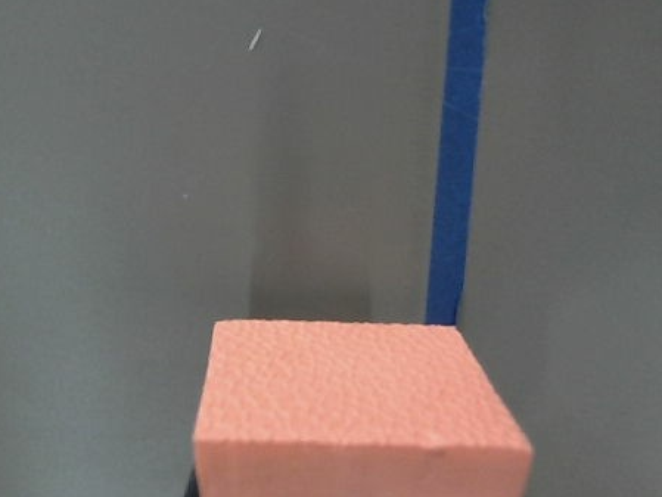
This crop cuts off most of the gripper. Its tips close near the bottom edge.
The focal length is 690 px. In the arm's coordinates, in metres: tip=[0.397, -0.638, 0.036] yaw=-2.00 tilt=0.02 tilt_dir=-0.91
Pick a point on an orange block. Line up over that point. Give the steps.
Orange block: pixel (363, 454)
Where the gripper would land: (342, 490)
Offset right in the picture ~ 0.000 m
Offset up in the picture ~ 0.026 m
Picture right, in the arm's axes = (cos(yaw), sin(yaw)) = (cos(-2.00), sin(-2.00)) = (-0.416, -0.909)
Picture up, in the arm's axes = (-sin(yaw), cos(yaw)) = (0.909, -0.416)
Move = offset right * picture right + offset up * picture up = 0.000 * (-0.416, -0.909) + 0.026 * (0.909, -0.416) = (0.024, -0.011) m
Target = tip + move = (0.397, -0.638) + (0.024, -0.011) = (0.421, -0.649) m
Length of the move = sqrt(0.024**2 + (-0.011)**2) = 0.026 m
Lined up already (within 0.02 m)? 0.026 >= 0.02, so no
